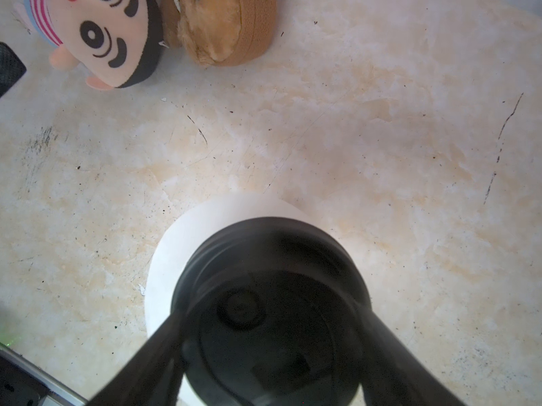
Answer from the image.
How far from the camera would you say the surface at [367, 94] is? No need to be exact.
310 mm
Where along the depth axis is the surface at [354, 207], counting from the camera? No need to be exact.
304 mm
Quick one: depth of the surface at [103, 349]? No need to be exact.
309 mm
Estimate the distance that separates the surface at [43, 357] and the surface at [367, 94]. No need to be exact.
557 mm
Depth estimate for the surface at [166, 34], please. No need to be exact.
291 mm
Can you tell how far the surface at [353, 183] is from the camera? No need to be exact.
305 mm
Depth to the surface at [44, 339], please. No need to be exact.
312 mm
What's the depth of the surface at [43, 357] in this frame? No need to be exact.
311 mm
